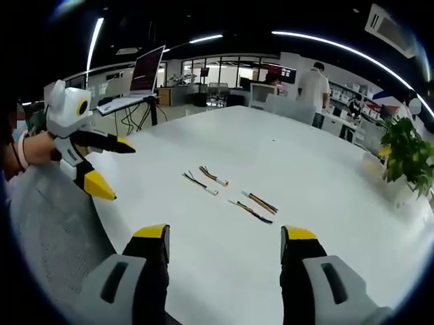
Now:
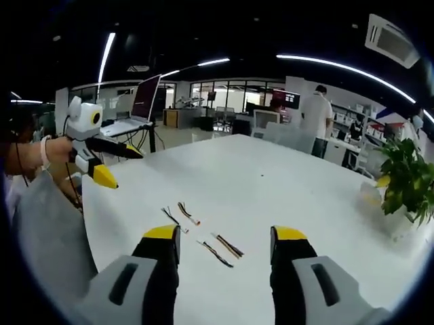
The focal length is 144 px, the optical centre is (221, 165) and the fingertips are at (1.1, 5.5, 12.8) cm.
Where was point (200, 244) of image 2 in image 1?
[233, 204]
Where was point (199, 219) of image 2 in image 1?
[226, 179]
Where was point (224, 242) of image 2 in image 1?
[257, 199]
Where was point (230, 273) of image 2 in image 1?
[268, 229]
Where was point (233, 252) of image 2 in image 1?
[268, 209]
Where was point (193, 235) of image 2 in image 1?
[224, 195]
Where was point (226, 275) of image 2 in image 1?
[263, 231]
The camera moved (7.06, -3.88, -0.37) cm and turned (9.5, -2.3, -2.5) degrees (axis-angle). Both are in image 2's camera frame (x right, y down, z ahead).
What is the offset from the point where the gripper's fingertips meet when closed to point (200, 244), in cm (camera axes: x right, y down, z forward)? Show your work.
Same point in image 1: (233, 204)
Lens distortion: too large to triangulate
Depth ≈ 25.2 cm
Right of the camera ≈ -4.2 cm
Down from the camera ≈ 15.7 cm
From the fingertips = (right, down, depth) − fingertips = (-4.2, 15.7, 25.2) − (1.1, 5.5, 12.8) = (-5.3, 10.2, 12.4) cm
Would closing now pinch that exact spot? no
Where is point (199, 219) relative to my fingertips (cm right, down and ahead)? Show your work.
Same point in image 1: (226, 179)
Lens distortion: small
With the camera's turn undone = (226, 179) rotated by (-9.5, 2.3, 2.5) degrees = (231, 204)
Disparity in x = 231 − 199 = 32 px
Pixels from centre = 231 − 221 = 10 px
Depth = (focal length × move right − pixels from centre × move ahead) ÷ disparity = (144 × 7.06 − 10 × (-0.37)) ÷ 32 = (1016.64 − (-3.7)) ÷ 32 = 1020.34 ÷ 32 = 31.9 cm
Right of the camera ≈ -5.3 cm
Down from the camera ≈ 12.6 cm
From the fingertips = (right, down, depth) − fingertips = (-5.3, 12.6, 31.9) − (1.1, 5.5, 12.8) = (-6.4, 7.1, 19.1) cm
Would closing now pinch that exact spot? no
